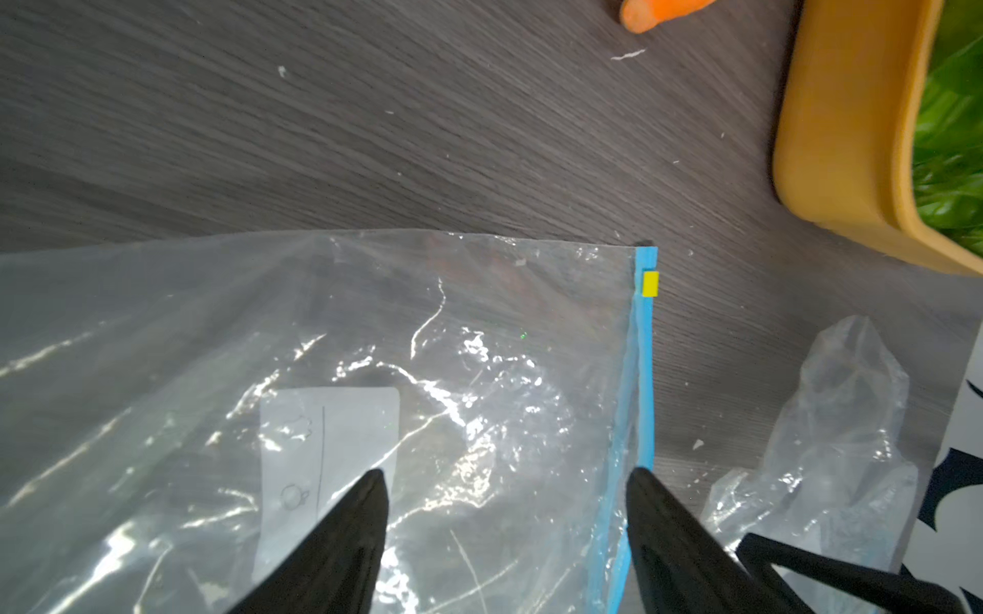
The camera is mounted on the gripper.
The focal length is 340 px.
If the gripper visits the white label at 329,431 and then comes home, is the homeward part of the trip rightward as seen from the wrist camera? yes
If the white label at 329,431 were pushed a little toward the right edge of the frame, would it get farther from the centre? no
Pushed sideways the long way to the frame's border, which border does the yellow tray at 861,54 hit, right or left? left
